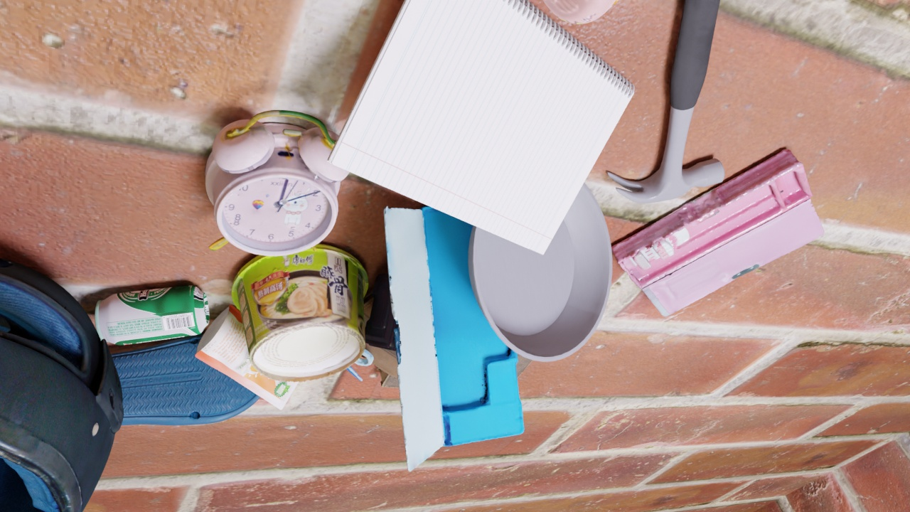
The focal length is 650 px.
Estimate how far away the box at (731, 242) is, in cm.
82.0
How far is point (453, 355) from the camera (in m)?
0.616
